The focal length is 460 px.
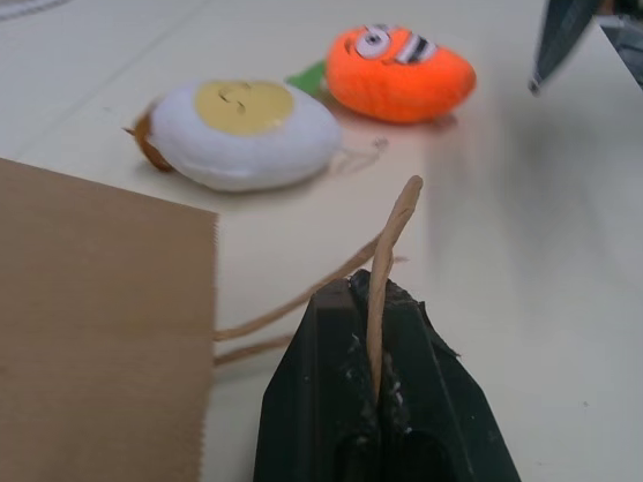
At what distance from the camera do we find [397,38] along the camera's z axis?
0.859ft

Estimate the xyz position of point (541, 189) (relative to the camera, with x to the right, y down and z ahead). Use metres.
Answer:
(0.116, -0.027, 0.242)

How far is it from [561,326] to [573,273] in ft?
0.108

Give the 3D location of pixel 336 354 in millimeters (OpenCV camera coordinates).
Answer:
(2, 16, 65)

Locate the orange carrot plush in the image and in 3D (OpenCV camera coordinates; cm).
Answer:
(402, 72), at (4.4, -9.3, 25.5)

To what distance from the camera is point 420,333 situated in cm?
7.0

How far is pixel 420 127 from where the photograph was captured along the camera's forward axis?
0.285 meters

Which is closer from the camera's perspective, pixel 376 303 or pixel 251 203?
pixel 376 303

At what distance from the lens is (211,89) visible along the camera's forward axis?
218 millimetres

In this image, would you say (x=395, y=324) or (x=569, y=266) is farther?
(x=569, y=266)

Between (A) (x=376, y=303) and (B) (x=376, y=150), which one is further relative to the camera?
(B) (x=376, y=150)

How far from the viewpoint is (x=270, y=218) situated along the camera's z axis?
0.727 feet

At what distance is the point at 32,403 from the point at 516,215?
21.0cm

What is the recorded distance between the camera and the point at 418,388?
0.061 m

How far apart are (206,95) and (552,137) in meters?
0.206

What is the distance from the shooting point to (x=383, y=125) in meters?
0.286

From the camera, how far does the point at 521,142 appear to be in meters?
0.277

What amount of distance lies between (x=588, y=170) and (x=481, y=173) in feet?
0.204
